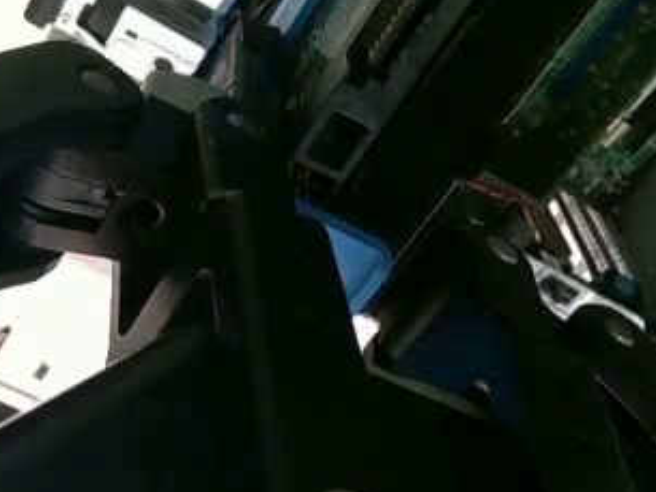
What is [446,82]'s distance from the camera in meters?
0.12

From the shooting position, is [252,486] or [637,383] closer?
[252,486]

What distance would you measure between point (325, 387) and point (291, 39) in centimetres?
8.8

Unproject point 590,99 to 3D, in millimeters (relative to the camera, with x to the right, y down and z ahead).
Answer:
(143, -80, 468)

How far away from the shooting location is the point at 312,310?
0.291 feet

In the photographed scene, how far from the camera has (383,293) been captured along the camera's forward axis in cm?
13.6

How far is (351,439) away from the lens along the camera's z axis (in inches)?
3.02

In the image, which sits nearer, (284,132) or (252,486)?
(252,486)

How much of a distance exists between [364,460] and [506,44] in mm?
66

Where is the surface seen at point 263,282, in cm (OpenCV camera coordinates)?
(-0.7, 0.4, 8.8)

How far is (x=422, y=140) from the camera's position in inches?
4.96

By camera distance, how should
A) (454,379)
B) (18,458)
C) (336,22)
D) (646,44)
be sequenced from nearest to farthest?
(18,458) → (454,379) → (336,22) → (646,44)

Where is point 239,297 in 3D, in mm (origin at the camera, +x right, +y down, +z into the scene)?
(-9, 5, 86)

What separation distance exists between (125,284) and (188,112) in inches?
1.06

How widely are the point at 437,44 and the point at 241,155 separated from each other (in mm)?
33

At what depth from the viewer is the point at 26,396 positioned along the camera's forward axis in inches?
26.53

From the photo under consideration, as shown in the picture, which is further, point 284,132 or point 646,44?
point 646,44

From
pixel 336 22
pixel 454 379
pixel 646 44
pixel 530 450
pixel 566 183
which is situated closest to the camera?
pixel 530 450

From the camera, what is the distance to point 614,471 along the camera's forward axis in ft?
0.30

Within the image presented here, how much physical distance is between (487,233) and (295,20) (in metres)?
0.05

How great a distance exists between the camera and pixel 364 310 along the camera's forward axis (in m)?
0.14

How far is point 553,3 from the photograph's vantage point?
0.11m
